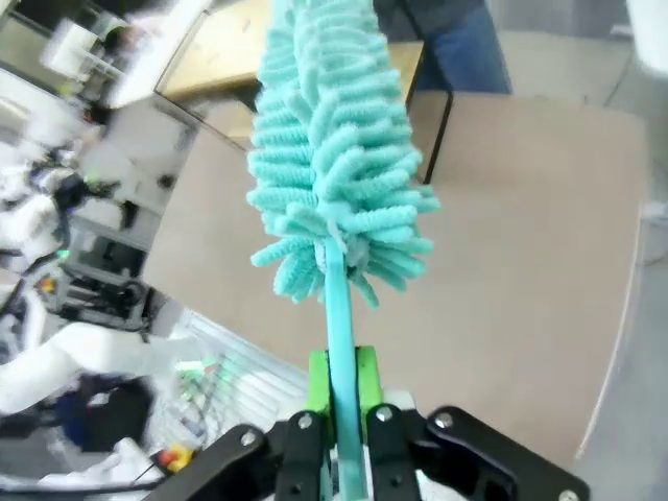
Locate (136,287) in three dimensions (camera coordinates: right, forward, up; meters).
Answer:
(-1.393, 2.383, -0.209)

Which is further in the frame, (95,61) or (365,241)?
(95,61)

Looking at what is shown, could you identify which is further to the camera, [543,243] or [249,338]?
[249,338]

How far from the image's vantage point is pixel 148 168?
10.276ft

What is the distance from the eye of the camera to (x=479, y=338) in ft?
1.798

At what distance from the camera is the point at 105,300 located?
2324 mm

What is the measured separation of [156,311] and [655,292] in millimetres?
2962

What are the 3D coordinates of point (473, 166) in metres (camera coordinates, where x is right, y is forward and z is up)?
(0.244, 0.622, 0.161)

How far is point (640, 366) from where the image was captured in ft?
3.329

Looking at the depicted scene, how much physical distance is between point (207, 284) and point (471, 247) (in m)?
0.628

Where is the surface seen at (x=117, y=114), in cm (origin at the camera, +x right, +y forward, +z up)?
(-291.5, 420.6, 192.1)

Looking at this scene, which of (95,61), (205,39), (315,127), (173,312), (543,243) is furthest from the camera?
(95,61)

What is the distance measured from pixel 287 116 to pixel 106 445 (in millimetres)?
2546

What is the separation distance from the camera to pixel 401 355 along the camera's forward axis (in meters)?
0.607

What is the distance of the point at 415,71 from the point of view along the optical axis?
538mm

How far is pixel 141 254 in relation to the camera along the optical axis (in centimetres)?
260.3

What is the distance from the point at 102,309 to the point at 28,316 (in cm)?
58.7

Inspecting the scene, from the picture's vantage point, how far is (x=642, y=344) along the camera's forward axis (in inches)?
40.57

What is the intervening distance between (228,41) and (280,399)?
777mm

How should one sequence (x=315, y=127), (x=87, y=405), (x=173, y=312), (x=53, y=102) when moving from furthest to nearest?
(x=53, y=102)
(x=173, y=312)
(x=87, y=405)
(x=315, y=127)

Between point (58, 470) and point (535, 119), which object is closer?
point (535, 119)

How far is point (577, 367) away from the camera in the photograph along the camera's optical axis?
457 millimetres

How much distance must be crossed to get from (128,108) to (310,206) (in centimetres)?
501.5
